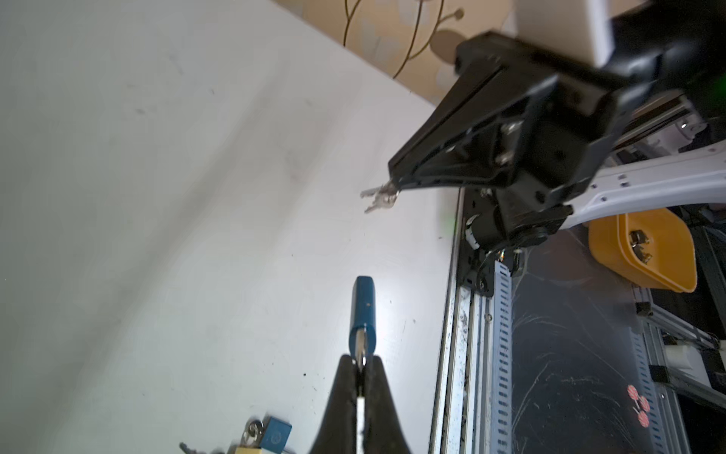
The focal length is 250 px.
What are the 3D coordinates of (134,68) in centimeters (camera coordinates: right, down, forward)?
(-30.6, -19.8, 33.8)

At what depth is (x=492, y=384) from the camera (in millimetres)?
375

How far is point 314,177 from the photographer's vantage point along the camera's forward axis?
1.259ft

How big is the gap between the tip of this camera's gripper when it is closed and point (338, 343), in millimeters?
242

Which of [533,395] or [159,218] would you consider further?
[533,395]

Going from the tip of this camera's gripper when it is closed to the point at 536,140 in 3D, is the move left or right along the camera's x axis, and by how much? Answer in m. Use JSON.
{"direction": "right", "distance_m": 0.098}

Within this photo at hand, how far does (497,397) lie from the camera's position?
371 mm

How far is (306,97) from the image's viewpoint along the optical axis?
1.408 ft

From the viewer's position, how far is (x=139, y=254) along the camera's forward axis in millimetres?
273

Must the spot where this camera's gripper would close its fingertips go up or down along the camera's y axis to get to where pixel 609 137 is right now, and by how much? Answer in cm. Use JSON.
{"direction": "up", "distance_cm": 9.0}

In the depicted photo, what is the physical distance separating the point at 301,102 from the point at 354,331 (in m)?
0.412

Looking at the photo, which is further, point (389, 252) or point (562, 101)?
point (389, 252)

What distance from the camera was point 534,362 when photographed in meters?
0.417

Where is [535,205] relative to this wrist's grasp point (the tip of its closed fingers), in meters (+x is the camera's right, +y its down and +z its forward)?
(0.107, -0.064, 0.062)

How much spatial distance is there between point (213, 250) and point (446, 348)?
33.8 centimetres

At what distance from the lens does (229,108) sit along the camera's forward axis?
1.215ft

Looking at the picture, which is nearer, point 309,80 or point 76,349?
point 76,349

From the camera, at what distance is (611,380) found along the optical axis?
0.470 metres

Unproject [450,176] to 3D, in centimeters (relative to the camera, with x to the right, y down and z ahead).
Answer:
(5.4, -2.9, 15.7)

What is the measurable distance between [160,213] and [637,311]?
925mm

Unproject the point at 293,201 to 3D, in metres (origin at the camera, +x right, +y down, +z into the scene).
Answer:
(-0.098, -0.033, 0.358)

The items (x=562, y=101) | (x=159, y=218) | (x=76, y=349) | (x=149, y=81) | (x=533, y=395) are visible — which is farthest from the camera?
(x=533, y=395)

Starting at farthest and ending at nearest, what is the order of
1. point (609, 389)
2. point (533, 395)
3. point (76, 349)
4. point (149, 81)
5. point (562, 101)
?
1. point (609, 389)
2. point (533, 395)
3. point (149, 81)
4. point (76, 349)
5. point (562, 101)

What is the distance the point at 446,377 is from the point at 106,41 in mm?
627

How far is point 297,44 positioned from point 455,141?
1.494 ft

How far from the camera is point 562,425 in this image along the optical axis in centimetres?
39.6

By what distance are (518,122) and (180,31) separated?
492 millimetres
